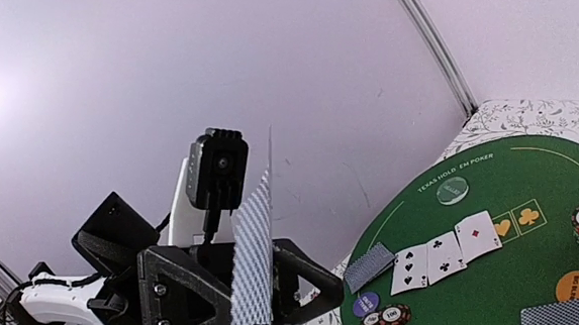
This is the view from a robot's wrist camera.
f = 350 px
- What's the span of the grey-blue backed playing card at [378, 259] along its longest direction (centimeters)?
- approx. 9.0 centimetres
